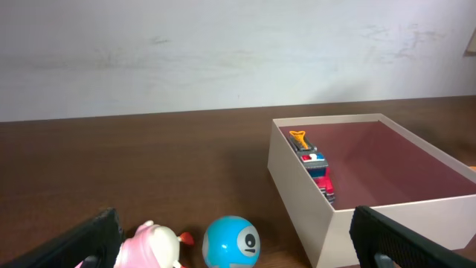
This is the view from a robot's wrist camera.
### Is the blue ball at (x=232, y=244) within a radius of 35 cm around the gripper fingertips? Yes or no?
yes

